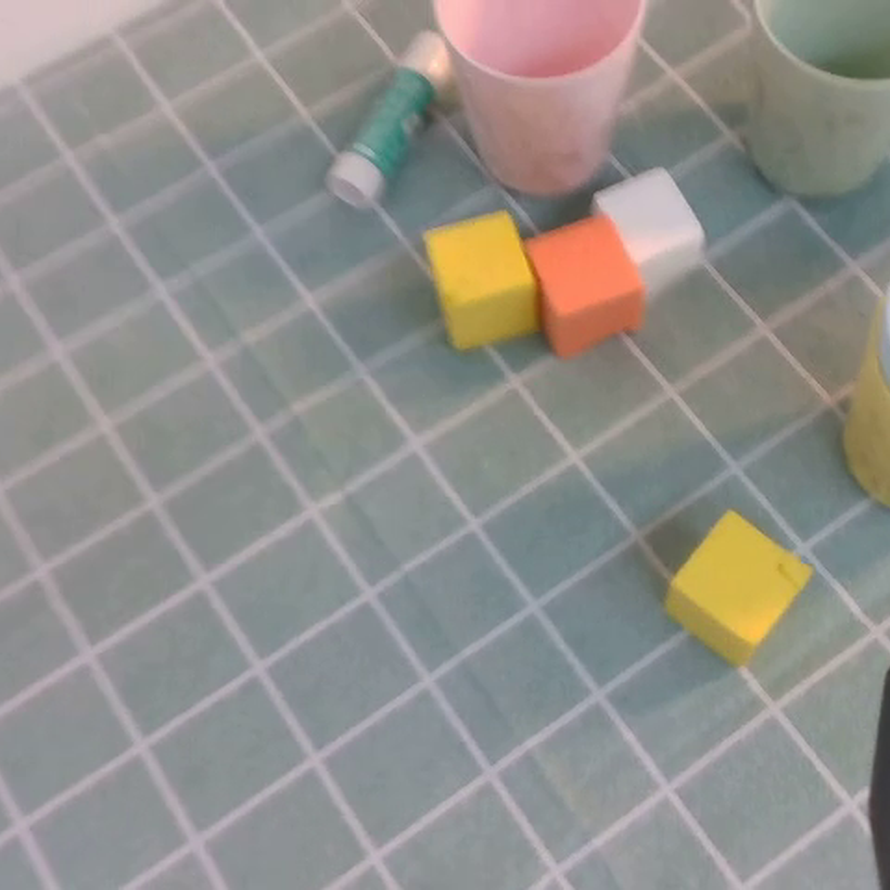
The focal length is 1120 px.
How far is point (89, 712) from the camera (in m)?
0.400
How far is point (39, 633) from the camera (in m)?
0.411
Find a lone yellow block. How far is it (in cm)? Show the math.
Pixel: (735, 586)
Edges: (696, 636), (772, 540)
Size in the image = √((772 - 696)² + (636 - 540)²) = 122 px
Actual size ≈ 4.4 cm
Distance from the camera = focal length · actual size / size in the image = 1120 · 4.4 / 122 = 40.4 cm
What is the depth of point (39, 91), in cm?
49.9
